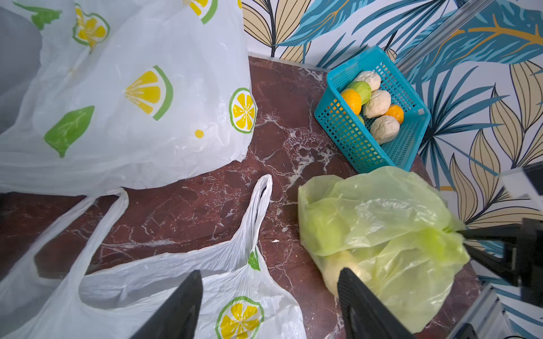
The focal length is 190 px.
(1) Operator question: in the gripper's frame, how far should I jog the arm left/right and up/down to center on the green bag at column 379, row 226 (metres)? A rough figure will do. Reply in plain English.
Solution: The alignment correction needed for the green bag at column 379, row 226 in the end effector's frame is 0.15m right and 0.10m down.
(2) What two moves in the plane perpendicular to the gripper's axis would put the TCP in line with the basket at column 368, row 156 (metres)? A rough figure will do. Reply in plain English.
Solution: The sideways and vertical offset from the gripper's axis to the basket at column 368, row 156 is 0.22m right and 0.08m down.
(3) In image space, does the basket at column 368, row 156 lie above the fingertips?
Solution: Yes.
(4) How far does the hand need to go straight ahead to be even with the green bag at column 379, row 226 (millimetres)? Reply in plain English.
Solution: Counting only the direction the gripper points, the green bag at column 379, row 226 is ahead of the jaw tips by 137mm.
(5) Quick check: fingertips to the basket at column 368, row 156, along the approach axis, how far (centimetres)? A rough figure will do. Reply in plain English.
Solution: The fingertips would draw even with the basket at column 368, row 156 after a forward move of 33cm.
